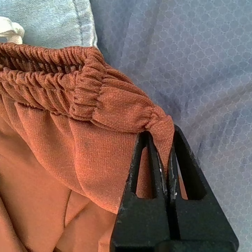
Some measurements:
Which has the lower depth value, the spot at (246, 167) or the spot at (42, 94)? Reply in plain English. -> Should be the spot at (42, 94).
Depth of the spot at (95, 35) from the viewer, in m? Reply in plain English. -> It's 0.240 m away.
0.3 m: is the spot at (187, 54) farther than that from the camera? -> no
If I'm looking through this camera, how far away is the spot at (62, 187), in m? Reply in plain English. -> I'd say 0.257 m.
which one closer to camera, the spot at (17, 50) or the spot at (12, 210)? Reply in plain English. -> The spot at (17, 50) is closer to the camera.
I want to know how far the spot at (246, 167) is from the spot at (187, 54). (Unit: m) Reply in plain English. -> 0.130 m
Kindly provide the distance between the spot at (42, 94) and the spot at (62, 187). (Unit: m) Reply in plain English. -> 0.116 m
